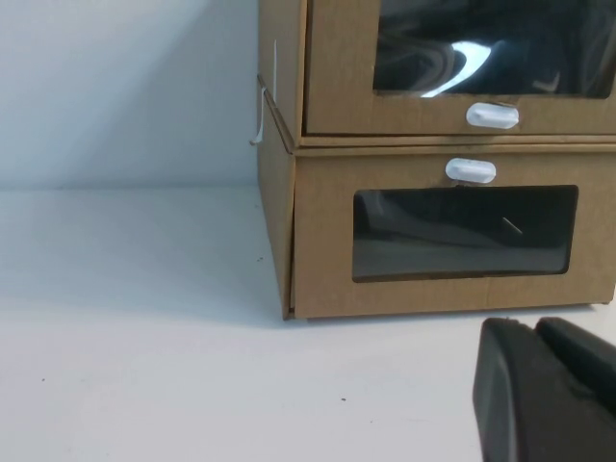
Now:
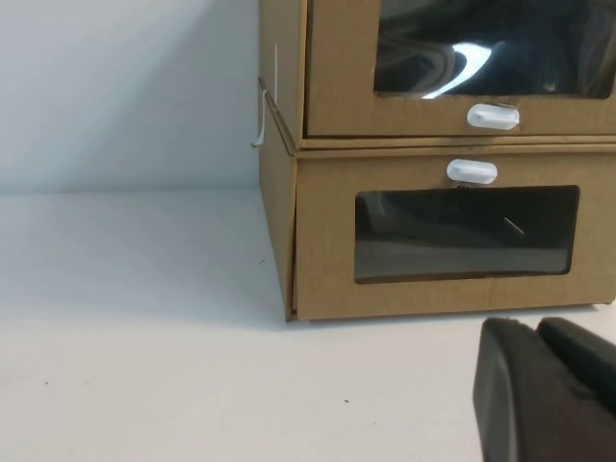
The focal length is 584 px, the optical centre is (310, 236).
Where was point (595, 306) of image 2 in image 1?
[593, 306]
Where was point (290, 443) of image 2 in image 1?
[287, 442]
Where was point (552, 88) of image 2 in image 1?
[552, 87]
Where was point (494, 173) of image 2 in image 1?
[493, 172]
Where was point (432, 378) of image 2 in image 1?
[430, 377]
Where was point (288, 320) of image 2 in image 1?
[285, 318]
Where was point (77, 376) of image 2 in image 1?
[74, 374]
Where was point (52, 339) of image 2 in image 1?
[49, 336]
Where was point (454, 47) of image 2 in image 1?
[454, 46]
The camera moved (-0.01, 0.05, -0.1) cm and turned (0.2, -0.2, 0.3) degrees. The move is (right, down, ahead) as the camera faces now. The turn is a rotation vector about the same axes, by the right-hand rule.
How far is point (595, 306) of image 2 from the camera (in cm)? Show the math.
Same point in image 1: (593, 306)
Lens distortion: small
Corrected for the turn = (593, 306) rotated by (-0.2, 0.2, -0.3) degrees = (596, 307)
Shift in x = 596 - 595 = 1 px, too small to triangulate
Depth ≈ 49.6 cm
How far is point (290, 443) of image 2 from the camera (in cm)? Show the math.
Same point in image 1: (287, 442)
Lens distortion: small
Corrected for the turn = (287, 442) rotated by (-0.2, 0.2, -0.3) degrees = (290, 444)
Shift in y = 444 - 443 = 1 px, too small to triangulate
Depth ≈ 34.7 cm
